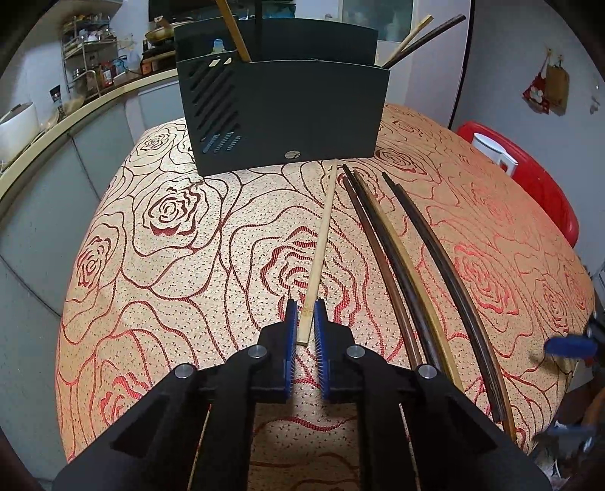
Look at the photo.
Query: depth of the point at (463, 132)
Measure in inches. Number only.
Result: 26.3
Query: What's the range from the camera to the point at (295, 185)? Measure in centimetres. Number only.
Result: 21.4
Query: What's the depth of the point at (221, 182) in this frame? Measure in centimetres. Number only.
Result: 21.7
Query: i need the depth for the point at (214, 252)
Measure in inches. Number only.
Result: 6.2
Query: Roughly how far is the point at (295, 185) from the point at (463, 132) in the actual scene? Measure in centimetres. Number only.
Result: 89.1
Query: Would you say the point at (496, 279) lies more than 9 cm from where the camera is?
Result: Yes
